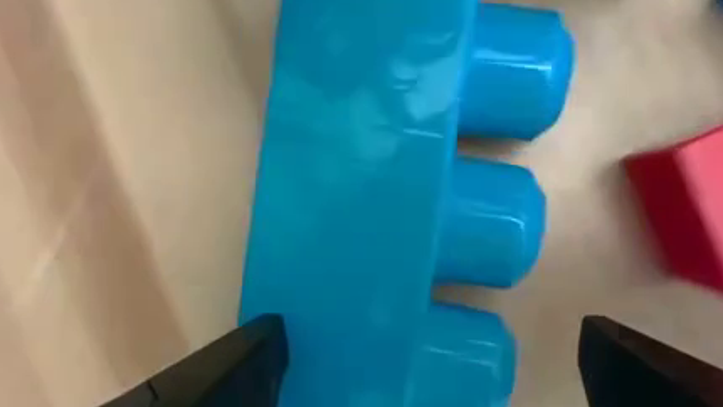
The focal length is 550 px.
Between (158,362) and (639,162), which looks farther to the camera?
(158,362)

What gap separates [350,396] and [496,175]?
5.3cm

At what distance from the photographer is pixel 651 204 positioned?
119 mm

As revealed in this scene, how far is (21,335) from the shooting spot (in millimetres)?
155

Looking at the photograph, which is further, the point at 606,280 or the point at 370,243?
the point at 606,280

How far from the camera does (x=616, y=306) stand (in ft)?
0.417

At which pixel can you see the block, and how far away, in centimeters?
(375, 224), 10.6 centimeters

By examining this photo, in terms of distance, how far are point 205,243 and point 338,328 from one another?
0.055m

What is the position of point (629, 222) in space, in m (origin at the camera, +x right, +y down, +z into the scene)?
(0.064, 0.005, 0.126)

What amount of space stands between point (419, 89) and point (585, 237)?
0.058 metres

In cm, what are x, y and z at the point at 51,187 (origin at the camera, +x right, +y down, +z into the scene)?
(-8.6, -0.4, 15.3)

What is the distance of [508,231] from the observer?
0.104 m

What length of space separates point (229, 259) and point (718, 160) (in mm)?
113

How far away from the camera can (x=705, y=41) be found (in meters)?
0.124

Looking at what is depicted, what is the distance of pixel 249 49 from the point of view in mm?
142

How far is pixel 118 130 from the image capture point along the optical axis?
0.149 meters

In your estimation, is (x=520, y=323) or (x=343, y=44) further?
(x=520, y=323)

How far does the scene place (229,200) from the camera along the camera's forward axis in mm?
144
